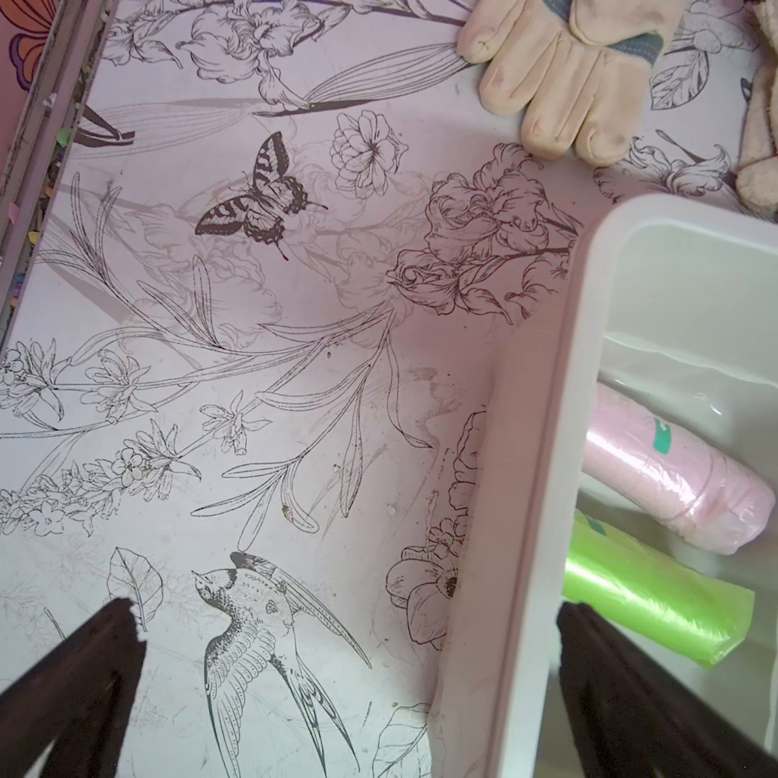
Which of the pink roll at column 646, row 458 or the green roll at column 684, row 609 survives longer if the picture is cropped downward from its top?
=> the green roll
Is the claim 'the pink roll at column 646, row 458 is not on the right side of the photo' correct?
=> no
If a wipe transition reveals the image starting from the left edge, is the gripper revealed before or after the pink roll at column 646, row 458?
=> before
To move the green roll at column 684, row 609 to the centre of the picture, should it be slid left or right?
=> left
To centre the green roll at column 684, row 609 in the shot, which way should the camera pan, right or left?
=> right
